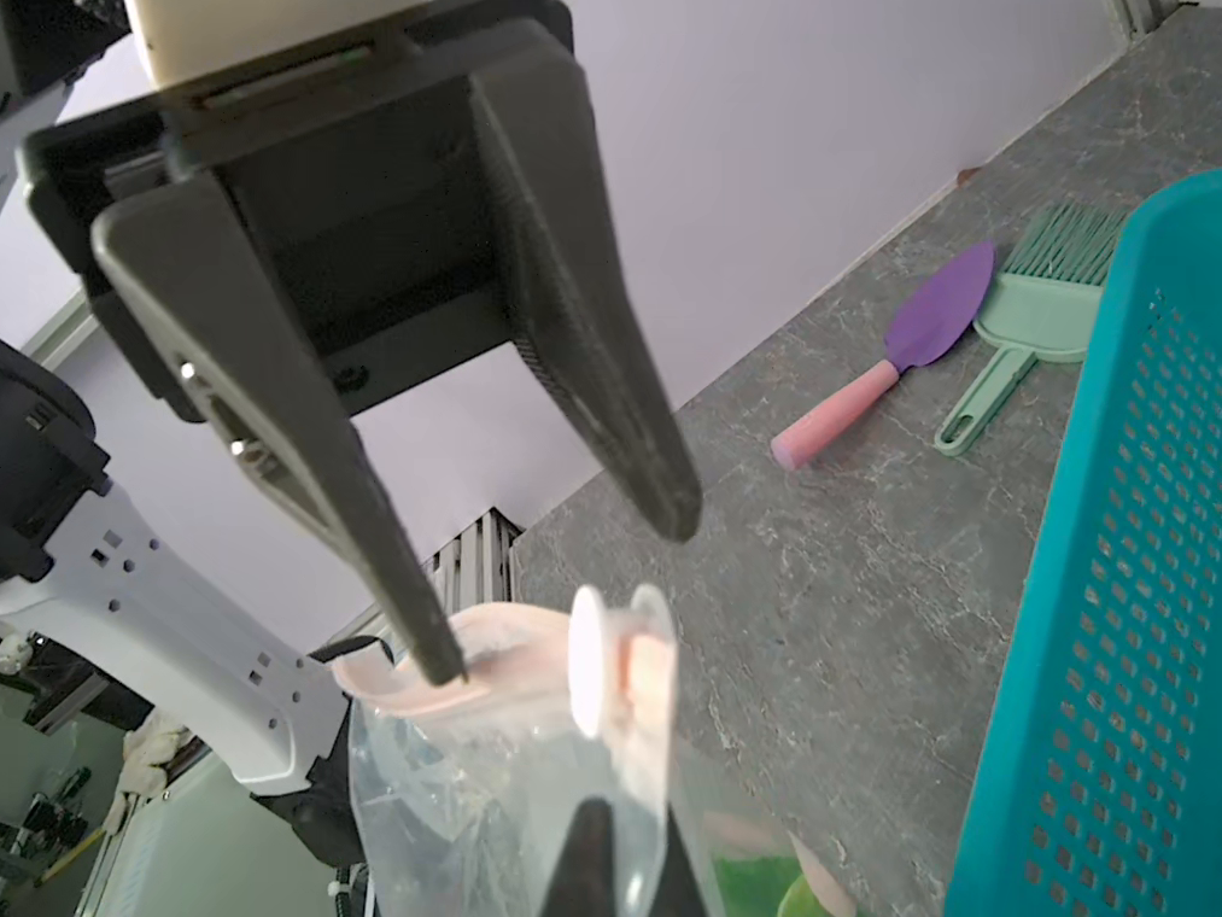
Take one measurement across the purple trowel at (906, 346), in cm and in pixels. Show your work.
True size ≈ 20.7 cm
Opposite edges: (789, 470), (995, 254)
Size in the image = √((995 − 789)² + (470 − 254)²) = 298 px
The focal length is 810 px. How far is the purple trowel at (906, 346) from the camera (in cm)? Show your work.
Distance = focal length × true size ÷ size in the image = 810 × 20.7 ÷ 298 = 56.3 cm
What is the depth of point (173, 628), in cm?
44.3
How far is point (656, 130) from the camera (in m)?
0.668
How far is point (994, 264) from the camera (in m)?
0.579
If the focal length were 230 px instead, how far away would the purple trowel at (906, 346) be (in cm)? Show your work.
Distance = focal length × true size ÷ size in the image = 230 × 20.7 ÷ 298 = 16.0 cm
